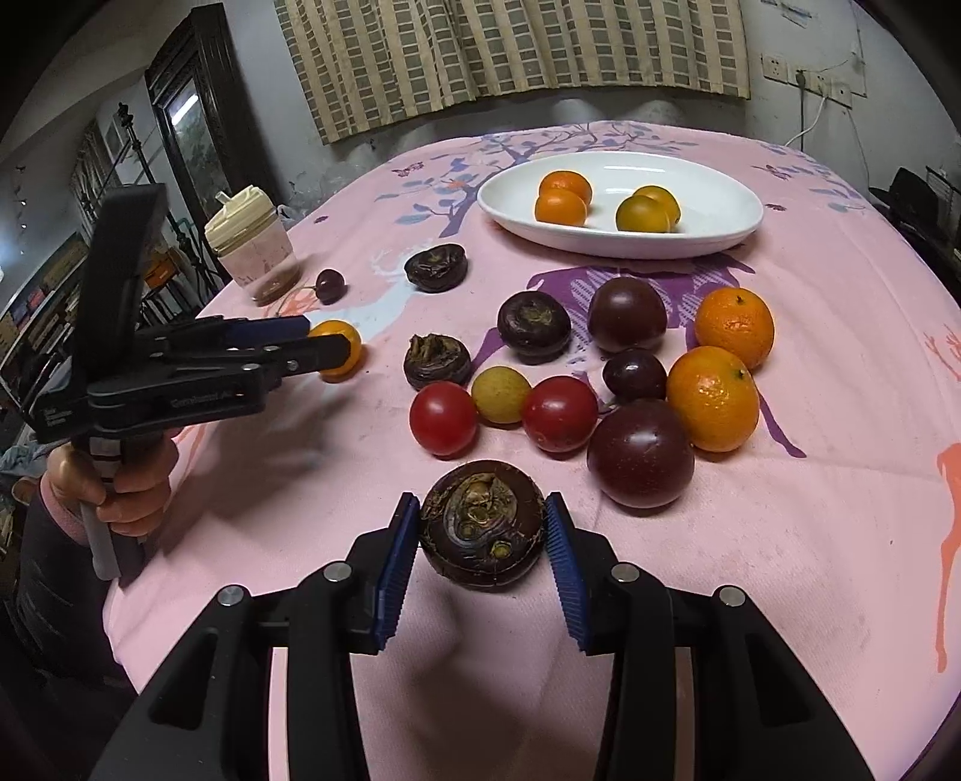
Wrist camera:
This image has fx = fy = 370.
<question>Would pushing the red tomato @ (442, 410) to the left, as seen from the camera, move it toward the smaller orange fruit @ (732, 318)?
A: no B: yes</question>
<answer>A: no</answer>
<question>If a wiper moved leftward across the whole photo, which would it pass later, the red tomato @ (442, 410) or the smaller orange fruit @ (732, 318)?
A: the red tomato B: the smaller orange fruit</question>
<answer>A: the red tomato</answer>
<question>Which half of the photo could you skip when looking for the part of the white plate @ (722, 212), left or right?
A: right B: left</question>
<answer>B: left</answer>
